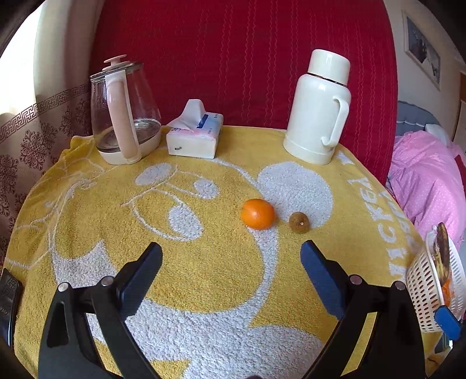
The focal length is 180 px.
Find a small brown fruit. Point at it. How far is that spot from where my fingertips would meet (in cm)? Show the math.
Where the fingertips would meet: pixel (230, 239), depth ≈ 13.1 cm
Small brown fruit: pixel (298, 222), depth ≈ 20.7 cm
Ahead = object depth - fingertip depth = 20.7 - 13.1 = 7.6 cm
Right of the fingertips ≈ 8.4 cm
Down from the fingertips ≈ 0.1 cm
Distance = √(ahead² + right² + down²) = √(7.6² + 8.4² + 0.1²) = 11.3 cm
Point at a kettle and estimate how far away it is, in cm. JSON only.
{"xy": [122, 111], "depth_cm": 19.9}
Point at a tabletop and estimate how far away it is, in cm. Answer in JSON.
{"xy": [87, 204], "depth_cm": 20.8}
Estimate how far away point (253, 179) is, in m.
0.29
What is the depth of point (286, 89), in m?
0.65
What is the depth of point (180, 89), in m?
0.62
